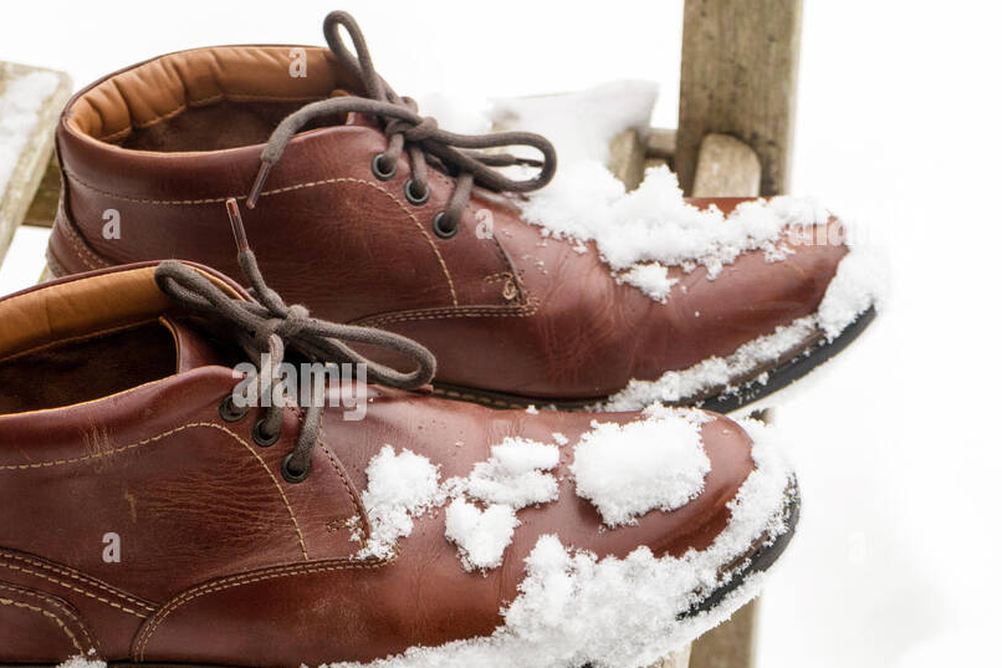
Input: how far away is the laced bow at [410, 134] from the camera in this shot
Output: 0.696 m
